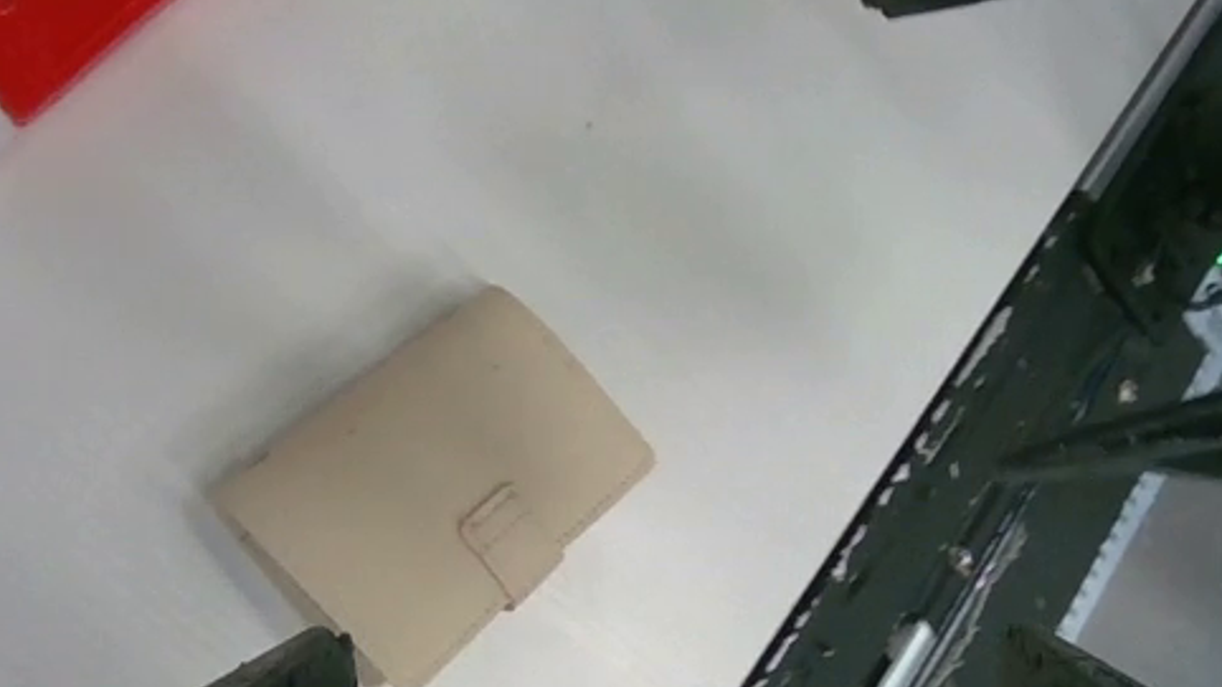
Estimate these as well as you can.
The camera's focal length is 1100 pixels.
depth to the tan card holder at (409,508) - 30.4 centimetres
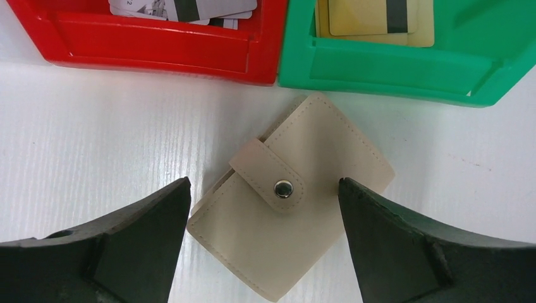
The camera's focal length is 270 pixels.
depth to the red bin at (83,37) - 13.0 centimetres
